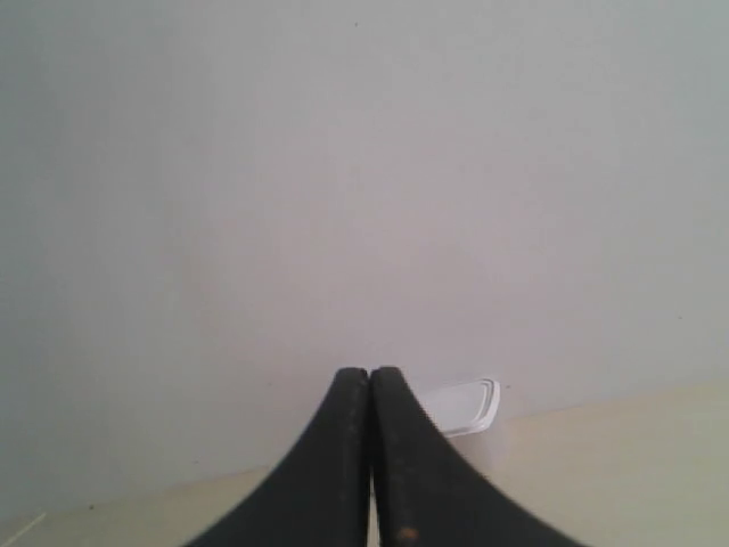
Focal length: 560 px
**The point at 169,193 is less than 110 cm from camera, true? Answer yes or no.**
yes

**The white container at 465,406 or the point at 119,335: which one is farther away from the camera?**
point at 119,335

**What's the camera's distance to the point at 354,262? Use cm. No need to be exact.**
73

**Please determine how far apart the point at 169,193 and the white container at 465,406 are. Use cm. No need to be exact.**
47

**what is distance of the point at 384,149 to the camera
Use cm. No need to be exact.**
68

